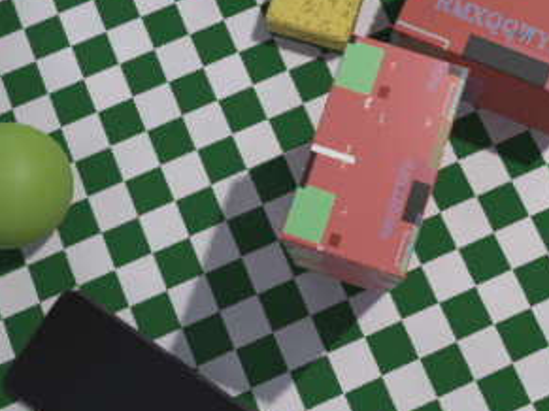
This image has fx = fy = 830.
the box seen at [510, 38] depth estimate:
46.9 centimetres
depth at pixel [342, 27]:
52.8 centimetres
closer one (pixel [102, 408], pixel [406, 181]):
Pixel [406, 181]
pixel [48, 353] camera depth:
53.3 centimetres
range to pixel [82, 229]:
55.2 centimetres
pixel [529, 368] depth (from camera):
51.7 centimetres
